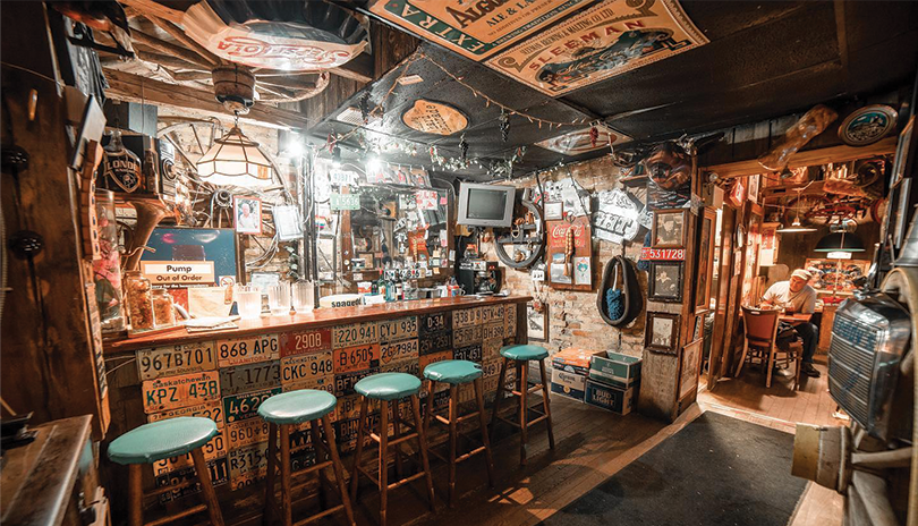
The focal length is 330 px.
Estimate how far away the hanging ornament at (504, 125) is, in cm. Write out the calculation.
Edge pixels: (504, 109), (504, 142)
Actual size ≈ 29.4 cm
Apparent size = 142 - 109 = 33 px
Distance = focal length * actual size / apparent size = 330 * 29.4 / 33 = 294.0 cm
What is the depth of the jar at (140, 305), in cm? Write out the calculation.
Edge pixels: (134, 270), (144, 330)
Actual size ≈ 33.0 cm
Apparent size = sqrt((144 - 134)^2 + (330 - 270)^2) = 61 px
Distance = focal length * actual size / apparent size = 330 * 33.0 / 61 = 178.5 cm
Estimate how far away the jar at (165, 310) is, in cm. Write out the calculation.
Edge pixels: (160, 288), (165, 327)
Actual size ≈ 22.6 cm
Apparent size = sqrt((165 - 160)^2 + (327 - 288)^2) = 39 px
Distance = focal length * actual size / apparent size = 330 * 22.6 / 39 = 191.2 cm
